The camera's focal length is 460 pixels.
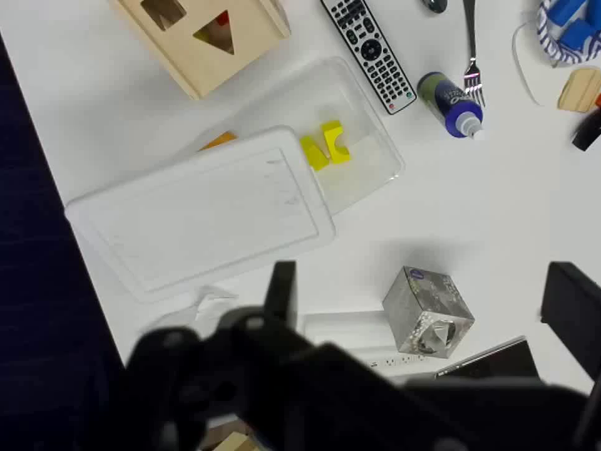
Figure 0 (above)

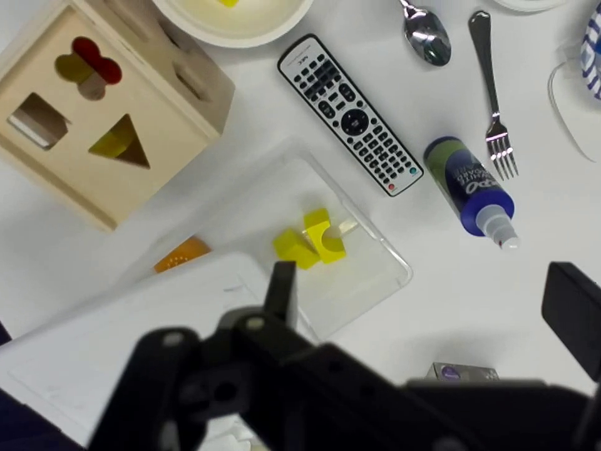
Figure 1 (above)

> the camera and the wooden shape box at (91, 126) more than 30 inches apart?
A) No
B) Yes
A) No
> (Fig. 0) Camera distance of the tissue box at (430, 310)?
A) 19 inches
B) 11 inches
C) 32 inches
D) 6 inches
C) 32 inches
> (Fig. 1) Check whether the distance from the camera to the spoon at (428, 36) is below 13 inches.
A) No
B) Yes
A) No
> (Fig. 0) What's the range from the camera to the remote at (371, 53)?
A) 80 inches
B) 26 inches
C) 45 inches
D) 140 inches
B) 26 inches
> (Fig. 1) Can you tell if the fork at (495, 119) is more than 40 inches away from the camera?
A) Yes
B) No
B) No
